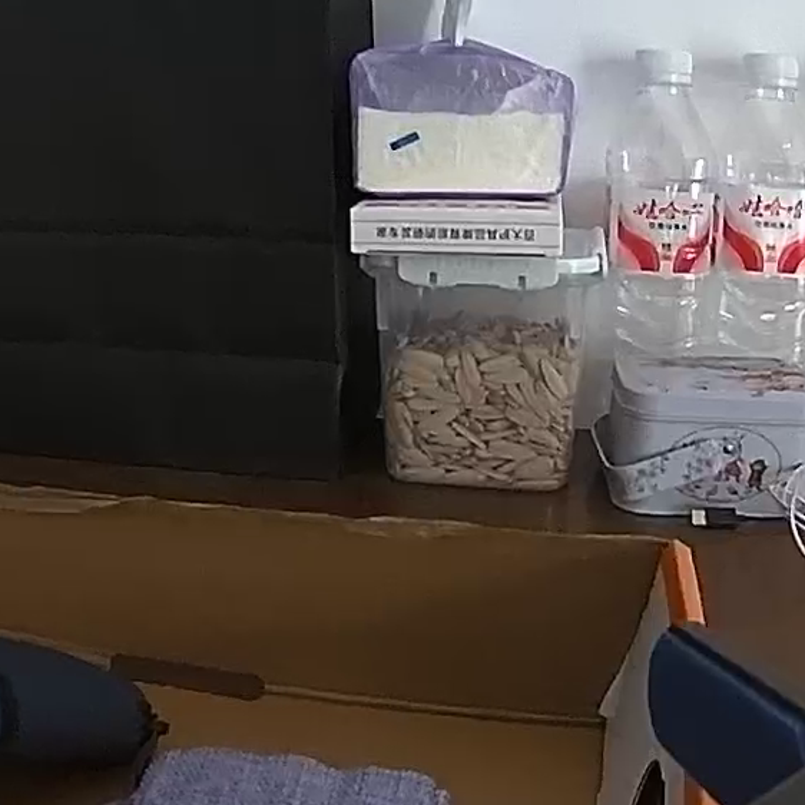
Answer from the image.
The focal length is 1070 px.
- How wide is the box near x=476, y=335, so I know how far to open the claw in inches?
- 4.0 inches.
- Estimate the distance that separates the black paper bag near x=133, y=129 and the white bottle cap near x=659, y=65. In inches, please.
- 11.4 inches.
- What's the range from the camera to the box near x=476, y=335 in inches?
- 20.8 inches.
- Please tell me the depth of the black paper bag as seen from the camera. In inches, please.
- 21.6 inches.
